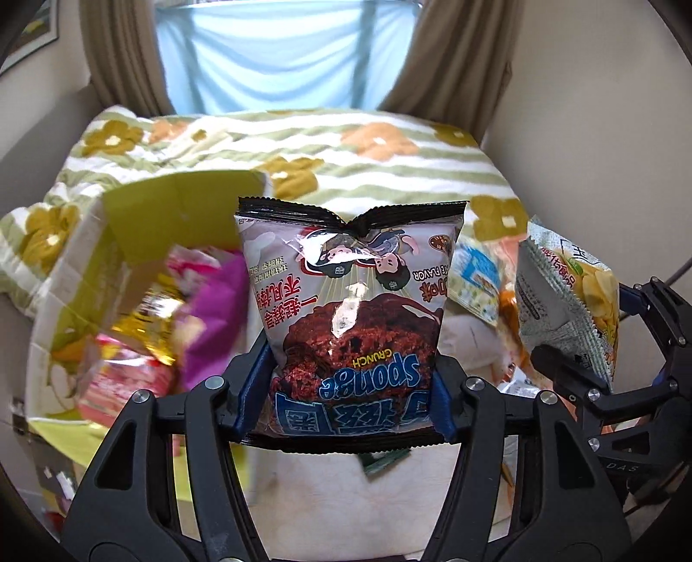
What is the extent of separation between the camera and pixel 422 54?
0.864 meters

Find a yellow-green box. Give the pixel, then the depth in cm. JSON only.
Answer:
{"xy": [142, 242], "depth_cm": 28.2}

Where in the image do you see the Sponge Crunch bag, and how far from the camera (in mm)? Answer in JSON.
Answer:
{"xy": [350, 320], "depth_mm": 87}

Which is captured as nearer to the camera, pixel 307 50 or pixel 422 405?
pixel 422 405

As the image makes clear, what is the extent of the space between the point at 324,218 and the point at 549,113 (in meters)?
1.080

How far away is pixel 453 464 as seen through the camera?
0.204 metres

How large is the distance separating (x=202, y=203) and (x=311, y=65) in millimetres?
1170

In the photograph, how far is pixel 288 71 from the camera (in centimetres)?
102.3

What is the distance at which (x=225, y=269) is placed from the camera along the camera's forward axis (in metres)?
0.192

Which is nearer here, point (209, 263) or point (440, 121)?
point (209, 263)

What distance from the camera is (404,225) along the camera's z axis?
0.338 ft

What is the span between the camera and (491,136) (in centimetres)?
102.1

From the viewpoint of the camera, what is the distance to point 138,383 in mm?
170

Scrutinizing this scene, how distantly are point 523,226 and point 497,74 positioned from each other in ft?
2.556

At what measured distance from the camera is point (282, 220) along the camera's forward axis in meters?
0.105

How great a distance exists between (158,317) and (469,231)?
69.8cm

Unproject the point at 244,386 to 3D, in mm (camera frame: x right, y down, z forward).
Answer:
(-32, 37, 72)

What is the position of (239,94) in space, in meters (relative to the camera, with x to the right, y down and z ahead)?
(-0.543, -0.877, 1.063)
